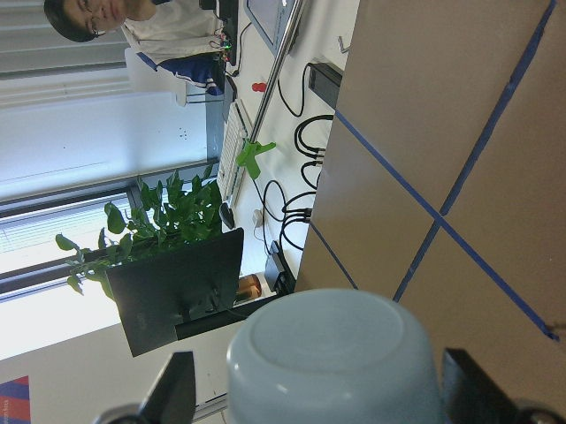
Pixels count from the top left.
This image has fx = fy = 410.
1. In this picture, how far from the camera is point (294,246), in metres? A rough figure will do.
~1.00 metres
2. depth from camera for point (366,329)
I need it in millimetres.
~112 millimetres
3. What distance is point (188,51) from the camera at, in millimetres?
~1479 millimetres
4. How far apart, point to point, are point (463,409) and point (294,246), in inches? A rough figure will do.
~34 inches
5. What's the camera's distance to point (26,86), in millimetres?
~3030 millimetres
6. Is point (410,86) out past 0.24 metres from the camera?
yes
